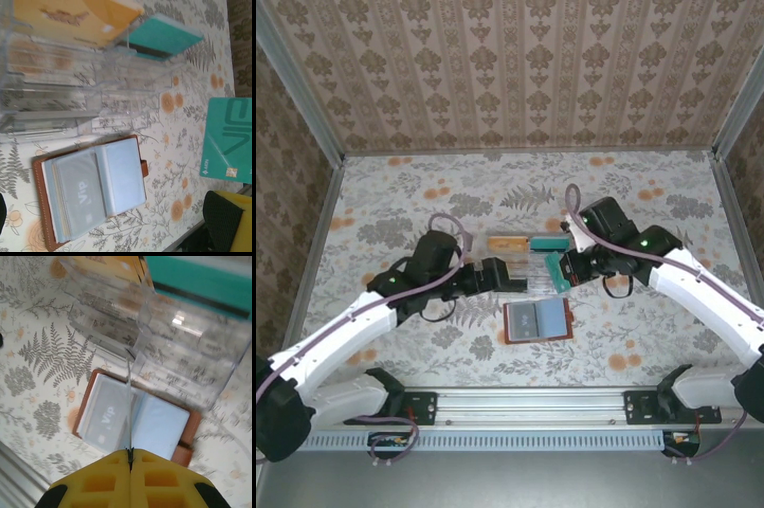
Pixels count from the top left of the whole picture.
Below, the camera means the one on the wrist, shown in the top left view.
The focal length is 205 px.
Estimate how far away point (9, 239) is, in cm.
20.2
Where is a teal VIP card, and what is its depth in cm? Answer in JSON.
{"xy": [234, 142], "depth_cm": 16.8}
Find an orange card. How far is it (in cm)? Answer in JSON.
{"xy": [72, 18], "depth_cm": 14.6}
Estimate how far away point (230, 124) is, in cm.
16.4
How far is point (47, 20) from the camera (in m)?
0.142
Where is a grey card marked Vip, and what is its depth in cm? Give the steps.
Location: (79, 191)
Edges: (75, 155), (89, 229)
Size in the image = √((89 − 75)² + (229 − 155)²) = 75 px
True size ≈ 9.1 cm
Depth = focal length × true size / size in the image = 205 × 9.1 / 75 = 24.9 cm
